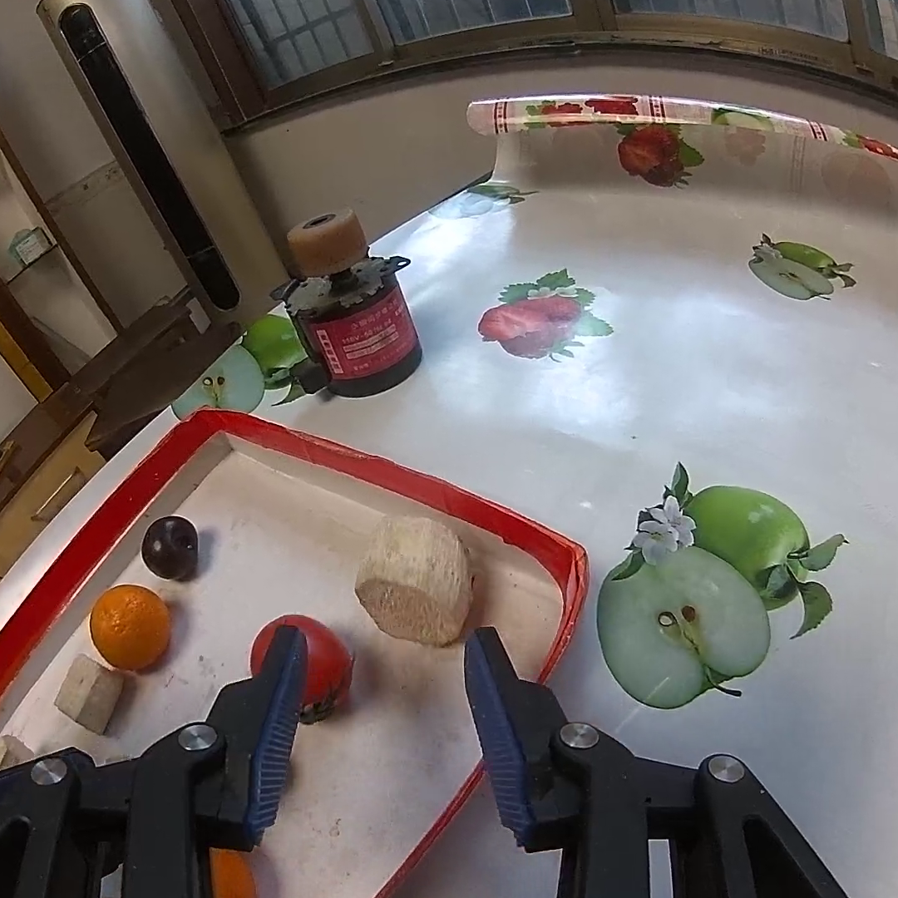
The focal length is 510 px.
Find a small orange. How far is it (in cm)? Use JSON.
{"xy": [128, 620], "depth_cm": 17.7}
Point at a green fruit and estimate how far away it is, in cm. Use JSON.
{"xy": [683, 624], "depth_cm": 13.8}
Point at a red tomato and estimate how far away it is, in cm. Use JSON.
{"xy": [327, 658], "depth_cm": 14.4}
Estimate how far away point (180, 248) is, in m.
1.546
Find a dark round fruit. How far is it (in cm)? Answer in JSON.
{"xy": [170, 550], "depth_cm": 20.4}
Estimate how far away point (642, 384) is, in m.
0.204
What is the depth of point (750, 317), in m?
0.208
